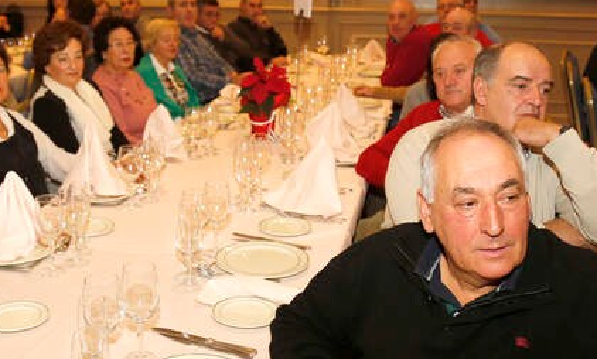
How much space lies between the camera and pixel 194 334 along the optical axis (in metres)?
1.91

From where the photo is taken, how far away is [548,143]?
2.36 m

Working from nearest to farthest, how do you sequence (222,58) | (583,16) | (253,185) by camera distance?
1. (253,185)
2. (222,58)
3. (583,16)

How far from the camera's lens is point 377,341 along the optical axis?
1.79 m

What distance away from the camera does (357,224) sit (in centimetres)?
313

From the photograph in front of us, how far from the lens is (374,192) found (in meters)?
4.08

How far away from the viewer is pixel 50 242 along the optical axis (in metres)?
2.28

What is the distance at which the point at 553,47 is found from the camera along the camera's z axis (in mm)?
8473

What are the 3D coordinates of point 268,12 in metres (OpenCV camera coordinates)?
(-0.34, -1.85, 8.59)

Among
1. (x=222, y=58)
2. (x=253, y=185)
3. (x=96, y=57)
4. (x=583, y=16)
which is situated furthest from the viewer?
(x=583, y=16)

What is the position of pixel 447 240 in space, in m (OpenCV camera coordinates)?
(0.32, 0.13, 1.76)

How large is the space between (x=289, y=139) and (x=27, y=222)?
1.58 metres

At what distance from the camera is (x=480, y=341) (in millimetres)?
1729

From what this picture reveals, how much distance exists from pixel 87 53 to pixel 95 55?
38cm

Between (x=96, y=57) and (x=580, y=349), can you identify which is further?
(x=96, y=57)

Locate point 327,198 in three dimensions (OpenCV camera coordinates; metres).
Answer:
(0.10, 0.07, 2.89)

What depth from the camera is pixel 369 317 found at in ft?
5.95

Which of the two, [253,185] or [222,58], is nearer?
[253,185]

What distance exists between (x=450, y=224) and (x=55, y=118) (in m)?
2.76

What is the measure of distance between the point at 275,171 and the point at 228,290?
1.39 metres

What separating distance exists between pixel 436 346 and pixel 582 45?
7.40 metres

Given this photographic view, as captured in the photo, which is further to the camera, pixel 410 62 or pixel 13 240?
pixel 410 62

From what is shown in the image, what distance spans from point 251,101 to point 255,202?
1.01 metres
